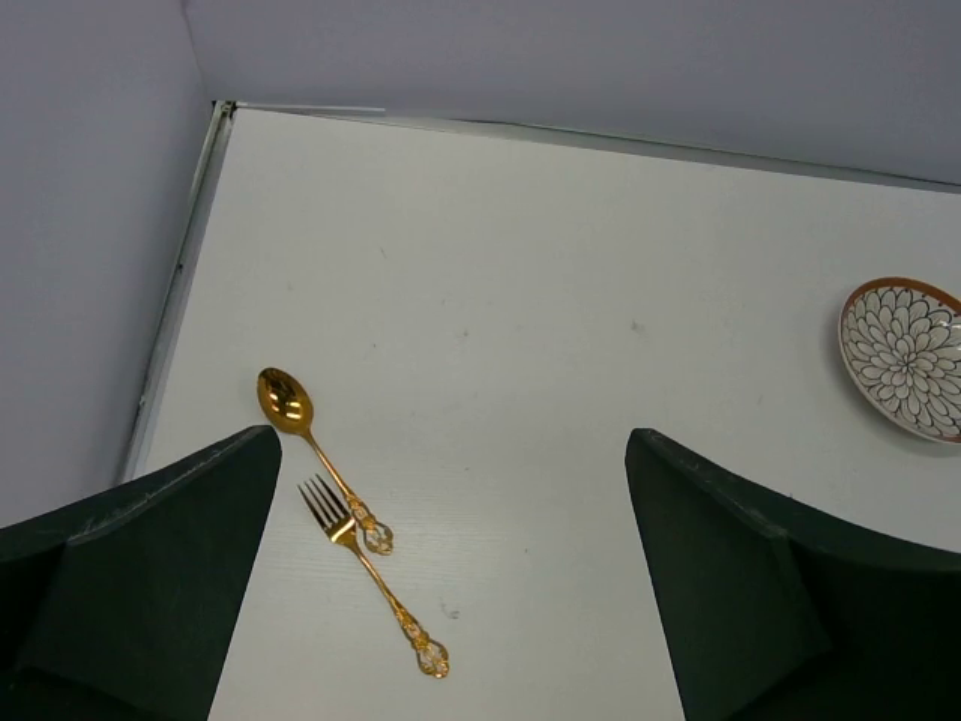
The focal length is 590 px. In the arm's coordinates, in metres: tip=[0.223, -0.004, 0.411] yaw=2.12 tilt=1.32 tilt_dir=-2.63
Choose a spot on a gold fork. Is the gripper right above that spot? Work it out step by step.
Gold fork: at (335, 518)
Spot straight below the gripper: (404, 580)
Error right in the picture ~ -0.063 m
Error up in the picture ~ 0.050 m
Picture right, in the arm's axes = (cos(yaw), sin(yaw)) = (cos(2.12), sin(2.12)) = (-0.522, 0.853)
Picture up, in the arm's axes = (-sin(yaw), cos(yaw)) = (-0.853, -0.522)
Move = error right * picture right + error up * picture up = -0.063 * (-0.522, 0.853) + 0.050 * (-0.853, -0.522) = (-0.010, -0.080) m
Goal = tip + move = (0.223, -0.004) + (-0.010, -0.080) = (0.213, -0.084) m
Length of the move = sqrt((-0.010)**2 + (-0.080)**2) = 0.081 m
Lined up (within 0.02 m)? 0.081 >= 0.02, so no
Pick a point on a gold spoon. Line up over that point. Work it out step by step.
Gold spoon: at (286, 404)
Spot straight below the gripper: (404, 580)
Error right in the picture ~ -0.116 m
Error up in the picture ~ 0.150 m
Picture right, in the arm's axes = (cos(yaw), sin(yaw)) = (cos(2.12), sin(2.12)) = (-0.522, 0.853)
Picture up, in the arm's axes = (-sin(yaw), cos(yaw)) = (-0.853, -0.522)
Move = error right * picture right + error up * picture up = -0.116 * (-0.522, 0.853) + 0.150 * (-0.853, -0.522) = (-0.067, -0.177) m
Goal = tip + move = (0.223, -0.004) + (-0.067, -0.177) = (0.156, -0.181) m
Length of the move = sqrt((-0.067)**2 + (-0.177)**2) = 0.189 m
Lined up before the move (within 0.02 m)? 0.189 >= 0.02, so no
